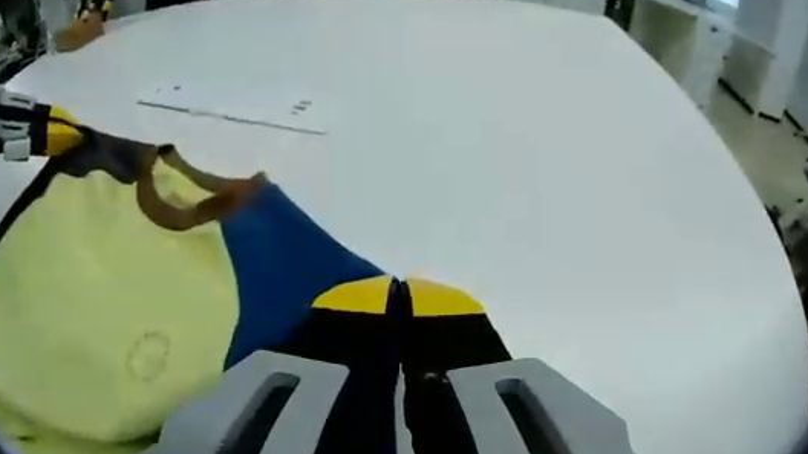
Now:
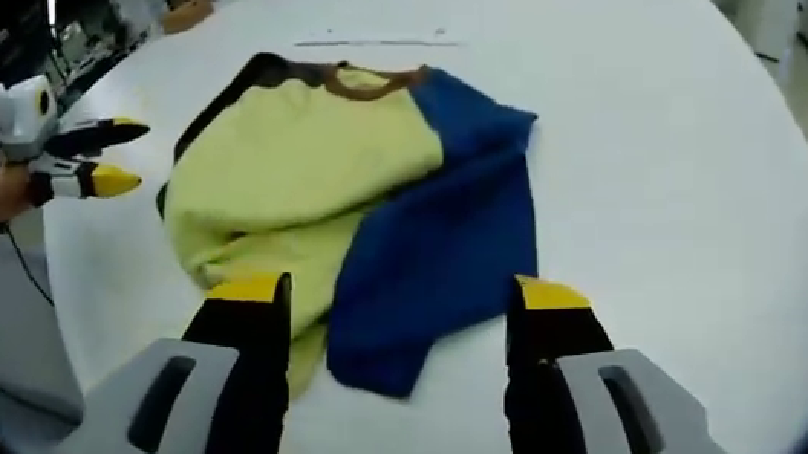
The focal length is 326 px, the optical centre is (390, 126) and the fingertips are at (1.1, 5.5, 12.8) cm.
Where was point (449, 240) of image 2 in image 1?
out of view
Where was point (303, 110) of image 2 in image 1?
[106, 222]
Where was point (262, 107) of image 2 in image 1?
[63, 207]
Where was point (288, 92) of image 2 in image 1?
[94, 187]
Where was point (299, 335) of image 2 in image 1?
out of view
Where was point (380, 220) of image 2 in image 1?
out of view
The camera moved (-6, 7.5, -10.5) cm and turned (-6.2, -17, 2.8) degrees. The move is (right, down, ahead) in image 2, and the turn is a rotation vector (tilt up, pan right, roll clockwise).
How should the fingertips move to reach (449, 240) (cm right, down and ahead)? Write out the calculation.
Same point in image 1: out of view, so can't triangulate
Estimated depth ≈ 18.0 cm
Right of the camera ≈ 3.4 cm
Down from the camera ≈ 6.7 cm
From the fingertips = (right, down, depth) - fingertips = (3.4, 6.7, 18.0) - (1.1, 5.5, 12.8) = (2.3, 1.2, 5.2) cm
Would closing now pinch that exact spot? no
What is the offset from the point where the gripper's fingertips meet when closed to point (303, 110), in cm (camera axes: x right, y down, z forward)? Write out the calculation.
Same point in image 1: (106, 222)
Lens distortion: too large to triangulate
Estimated depth ≈ 32.8 cm
Right of the camera ≈ -8.9 cm
Down from the camera ≈ -1.7 cm
From the fingertips = (right, down, depth) - fingertips = (-8.9, -1.7, 32.8) - (1.1, 5.5, 12.8) = (-10.0, -7.2, 20.0) cm
Would closing now pinch that exact spot? no
